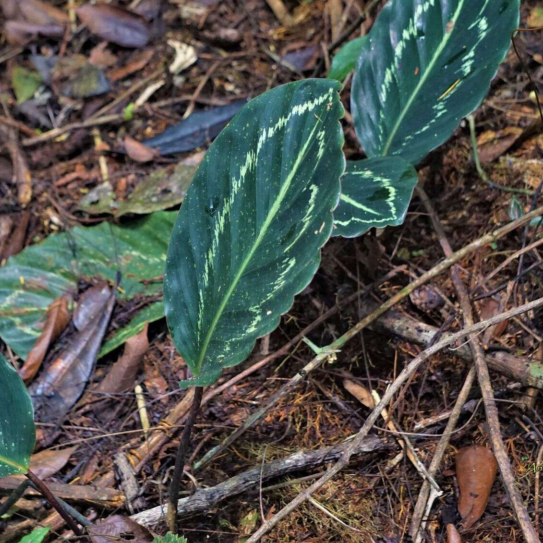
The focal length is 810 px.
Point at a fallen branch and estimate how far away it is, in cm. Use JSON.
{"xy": [256, 479], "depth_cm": 48.7}
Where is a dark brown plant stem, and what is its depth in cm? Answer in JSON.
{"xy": [181, 463], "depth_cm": 46.6}
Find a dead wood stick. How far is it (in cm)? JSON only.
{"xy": [387, 307], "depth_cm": 53.1}
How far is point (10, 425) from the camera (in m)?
0.47
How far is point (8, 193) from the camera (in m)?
0.71
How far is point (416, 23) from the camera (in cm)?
56.8
